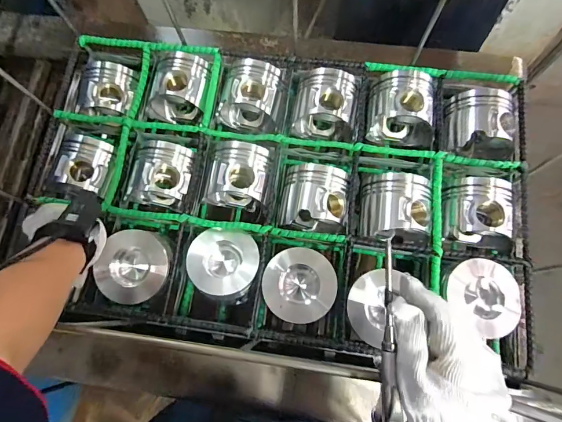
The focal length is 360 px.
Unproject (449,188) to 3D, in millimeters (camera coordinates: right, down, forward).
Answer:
(273, -37, 583)

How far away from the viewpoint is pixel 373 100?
0.626m

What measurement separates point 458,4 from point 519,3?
0.551m

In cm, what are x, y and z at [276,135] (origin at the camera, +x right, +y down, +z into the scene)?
(-0.7, -12.3, 59.1)

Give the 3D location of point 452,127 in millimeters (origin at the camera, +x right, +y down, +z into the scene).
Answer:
(292, -142, 614)

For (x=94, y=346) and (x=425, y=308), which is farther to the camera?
(x=94, y=346)

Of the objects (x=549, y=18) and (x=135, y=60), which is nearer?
(x=135, y=60)

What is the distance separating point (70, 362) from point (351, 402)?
446 millimetres

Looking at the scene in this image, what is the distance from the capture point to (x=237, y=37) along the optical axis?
73.9cm

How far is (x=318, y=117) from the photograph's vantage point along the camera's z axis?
63.0 centimetres

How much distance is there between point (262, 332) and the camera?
24.21 inches

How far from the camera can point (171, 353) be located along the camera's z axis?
576mm

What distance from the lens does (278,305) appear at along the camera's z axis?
1.723ft

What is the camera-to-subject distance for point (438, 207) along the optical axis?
1.826 feet

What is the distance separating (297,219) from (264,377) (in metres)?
0.256

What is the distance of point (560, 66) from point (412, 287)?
146.6 cm

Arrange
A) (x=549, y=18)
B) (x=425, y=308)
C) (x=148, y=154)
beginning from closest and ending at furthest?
(x=425, y=308)
(x=148, y=154)
(x=549, y=18)

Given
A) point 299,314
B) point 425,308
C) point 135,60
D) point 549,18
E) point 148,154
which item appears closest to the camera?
point 425,308

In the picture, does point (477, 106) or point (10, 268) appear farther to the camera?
point (477, 106)

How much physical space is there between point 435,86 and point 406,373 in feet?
1.627

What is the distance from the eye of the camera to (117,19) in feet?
2.813

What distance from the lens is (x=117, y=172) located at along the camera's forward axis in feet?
1.946

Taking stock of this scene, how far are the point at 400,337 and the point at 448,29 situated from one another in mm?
747
